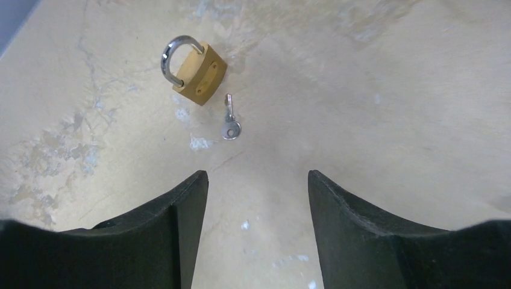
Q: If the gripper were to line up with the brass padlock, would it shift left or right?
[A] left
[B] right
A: A
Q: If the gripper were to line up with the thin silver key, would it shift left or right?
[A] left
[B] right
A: A
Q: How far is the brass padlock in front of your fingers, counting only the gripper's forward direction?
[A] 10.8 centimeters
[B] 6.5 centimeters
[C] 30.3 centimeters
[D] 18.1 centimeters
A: A
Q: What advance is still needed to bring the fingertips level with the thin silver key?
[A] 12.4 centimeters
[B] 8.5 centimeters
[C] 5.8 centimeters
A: B
